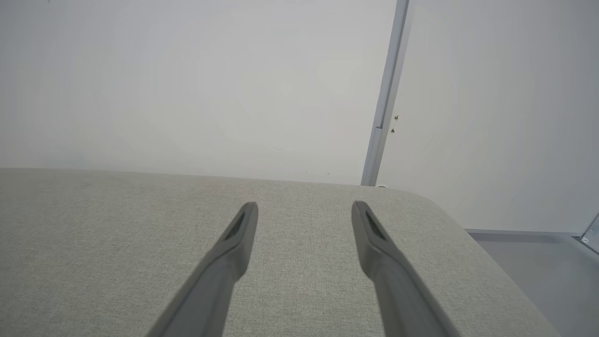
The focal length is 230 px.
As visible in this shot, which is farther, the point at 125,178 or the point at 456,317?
the point at 125,178

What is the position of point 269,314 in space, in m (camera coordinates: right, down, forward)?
(-0.028, 0.141, 0.222)

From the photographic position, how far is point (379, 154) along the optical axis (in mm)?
679

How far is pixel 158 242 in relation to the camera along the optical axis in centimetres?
29.0

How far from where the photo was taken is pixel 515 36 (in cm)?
56.9

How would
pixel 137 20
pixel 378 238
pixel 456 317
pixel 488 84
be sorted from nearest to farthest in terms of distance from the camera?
pixel 378 238 → pixel 456 317 → pixel 137 20 → pixel 488 84

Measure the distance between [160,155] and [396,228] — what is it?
61.5 cm

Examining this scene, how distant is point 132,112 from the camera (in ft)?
1.915

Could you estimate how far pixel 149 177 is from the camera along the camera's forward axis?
1.524ft

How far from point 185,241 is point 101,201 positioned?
0.188 m

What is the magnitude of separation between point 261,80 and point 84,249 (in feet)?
1.525

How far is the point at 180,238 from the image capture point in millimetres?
297

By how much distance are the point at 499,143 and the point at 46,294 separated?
1.001 meters

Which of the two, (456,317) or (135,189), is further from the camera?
(135,189)

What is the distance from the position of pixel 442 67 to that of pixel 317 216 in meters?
0.542

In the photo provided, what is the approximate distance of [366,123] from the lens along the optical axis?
0.620 meters

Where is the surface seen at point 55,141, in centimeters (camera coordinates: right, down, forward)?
(-66.8, -7.7, 60.7)

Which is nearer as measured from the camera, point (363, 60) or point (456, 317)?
point (456, 317)

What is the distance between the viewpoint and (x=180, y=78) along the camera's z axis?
1.826ft

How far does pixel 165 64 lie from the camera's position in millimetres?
540

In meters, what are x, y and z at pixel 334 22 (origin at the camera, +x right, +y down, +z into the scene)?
(0.082, -0.335, 0.522)

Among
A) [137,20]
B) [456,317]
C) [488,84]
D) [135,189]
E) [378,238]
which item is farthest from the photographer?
[488,84]

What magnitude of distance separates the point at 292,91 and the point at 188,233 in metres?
0.413
